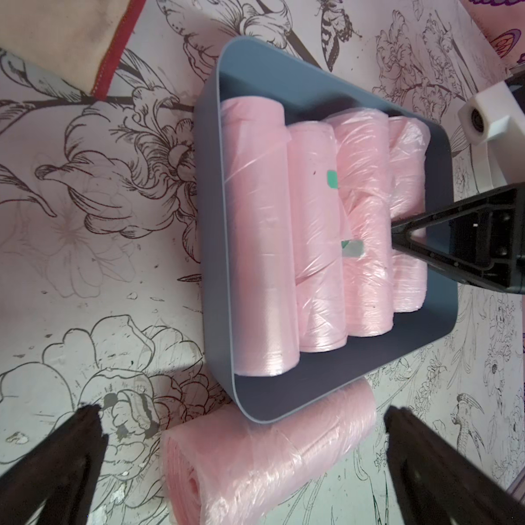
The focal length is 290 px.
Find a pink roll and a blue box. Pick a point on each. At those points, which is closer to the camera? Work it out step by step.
Pink roll: at (238, 463), depth ≈ 13.5 cm
Blue box: at (256, 70), depth ≈ 16.8 cm
Comparison: 13.5 < 16.8
Closer: pink roll
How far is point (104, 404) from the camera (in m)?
0.144
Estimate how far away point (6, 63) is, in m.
0.125
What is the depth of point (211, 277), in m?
0.157
